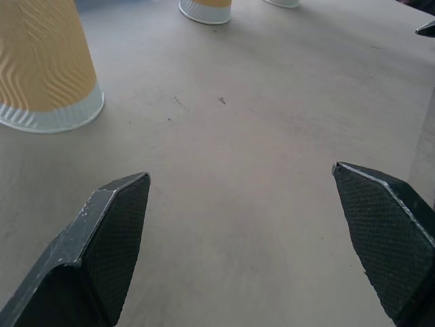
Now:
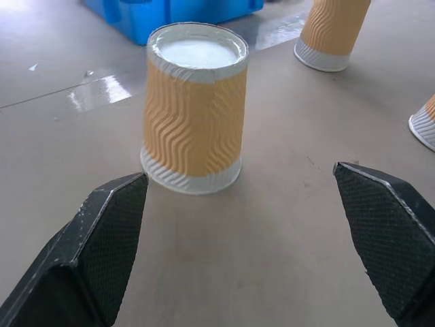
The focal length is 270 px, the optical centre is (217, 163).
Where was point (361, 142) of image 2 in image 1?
[229, 82]
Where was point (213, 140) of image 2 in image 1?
[44, 68]
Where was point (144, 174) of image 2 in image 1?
on the gripper
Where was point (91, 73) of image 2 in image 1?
out of view
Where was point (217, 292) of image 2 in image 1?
[50, 212]
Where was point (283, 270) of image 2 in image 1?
hidden
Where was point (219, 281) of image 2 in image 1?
[54, 202]
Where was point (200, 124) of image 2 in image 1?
[20, 48]
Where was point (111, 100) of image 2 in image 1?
out of view
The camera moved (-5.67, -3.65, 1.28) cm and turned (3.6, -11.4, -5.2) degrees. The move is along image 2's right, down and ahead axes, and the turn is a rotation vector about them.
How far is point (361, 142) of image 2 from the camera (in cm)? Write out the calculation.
Same point in image 1: (229, 82)
Lens distortion: small
Without the rotation = (229, 82) rotated by (-3.6, 11.4, 5.2) degrees = (290, 102)
Shift in x = 290 - 361 = -71 px
Pixels from centre = 290 - 217 = 73 px
Depth = (focal length · move right - pixels from centre · move ahead) / shift = (270 · (-5.67) - 73 · 1.28) / (-71) = (-1530.9 - 93.44) / (-71) = -1624.34 / (-71) = 22.9 cm
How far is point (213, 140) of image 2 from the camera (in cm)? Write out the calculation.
Same point in image 1: (44, 68)
Lens distortion: small
Without the rotation = (44, 68) rotated by (-3.6, 11.4, 5.2) degrees = (122, 83)
Shift in x = 122 - 213 = -91 px
Pixels from centre = 122 - 217 = -95 px
Depth = (focal length · move right - pixels from centre · move ahead) / shift = (270 · (-5.67) - (-95) · 1.28) / (-91) = (-1530.9 - (-121.6)) / (-91) = -1409.3 / (-91) = 15.5 cm
